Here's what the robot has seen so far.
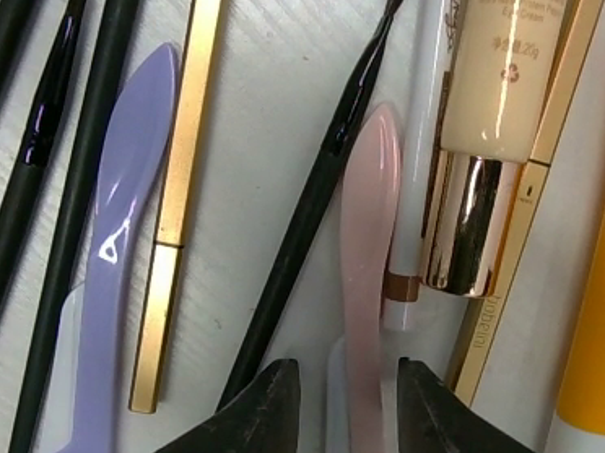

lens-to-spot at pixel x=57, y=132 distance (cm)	13.6
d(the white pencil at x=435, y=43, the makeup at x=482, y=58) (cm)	1.2
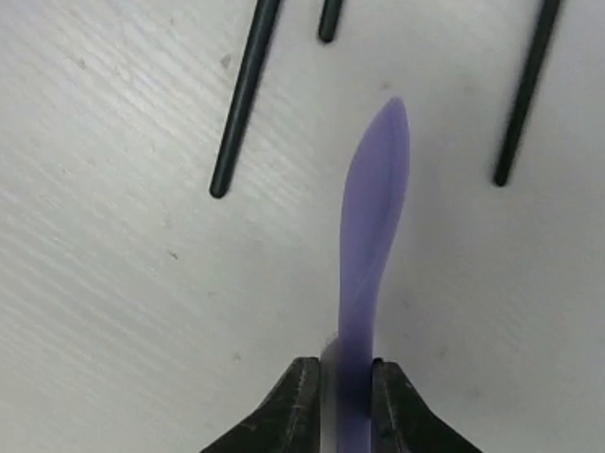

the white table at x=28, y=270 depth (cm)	18.8
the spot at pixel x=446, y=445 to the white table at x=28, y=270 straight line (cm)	14.2
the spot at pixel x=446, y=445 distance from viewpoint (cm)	8.7
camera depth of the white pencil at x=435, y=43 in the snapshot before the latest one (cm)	13.2
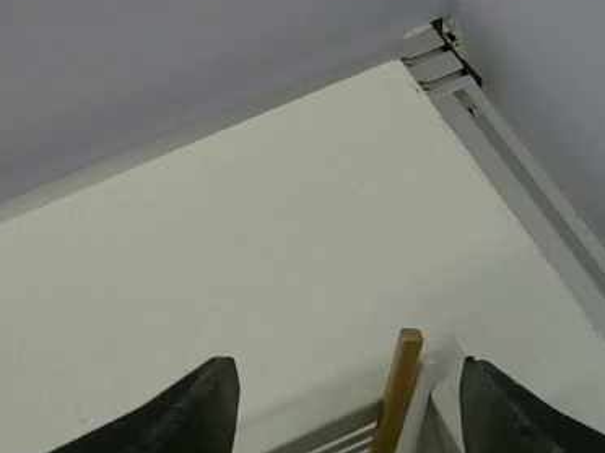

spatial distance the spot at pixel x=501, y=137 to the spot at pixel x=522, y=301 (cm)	13.8
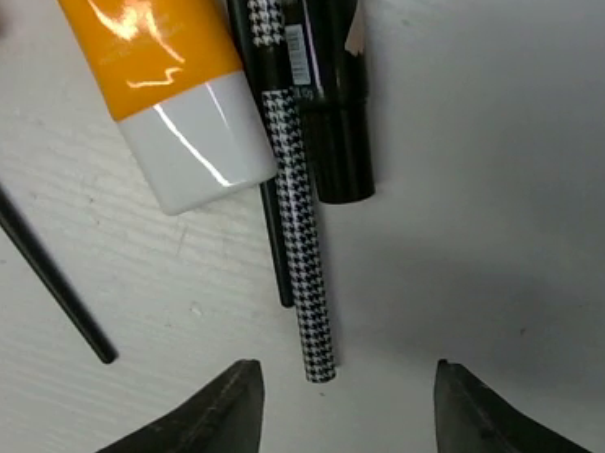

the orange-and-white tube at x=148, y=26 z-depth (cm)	15.3
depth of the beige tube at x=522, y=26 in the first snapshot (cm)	12.2
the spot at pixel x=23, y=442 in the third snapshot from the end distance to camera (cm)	20.8
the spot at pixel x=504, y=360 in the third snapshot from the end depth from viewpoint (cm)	18.1
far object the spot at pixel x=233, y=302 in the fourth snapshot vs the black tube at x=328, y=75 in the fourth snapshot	spot at pixel x=233, y=302 in the fourth snapshot
